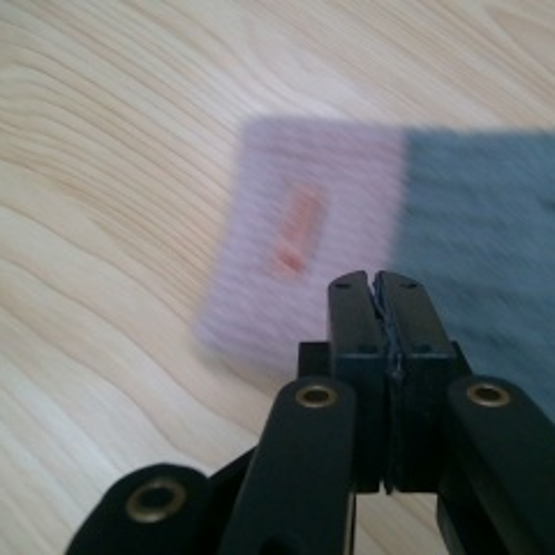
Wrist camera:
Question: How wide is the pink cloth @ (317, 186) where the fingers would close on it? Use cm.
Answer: 5.4 centimetres

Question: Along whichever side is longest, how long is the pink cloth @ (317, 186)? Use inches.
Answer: 3.5 inches

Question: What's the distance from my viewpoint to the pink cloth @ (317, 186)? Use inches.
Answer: 6.8 inches

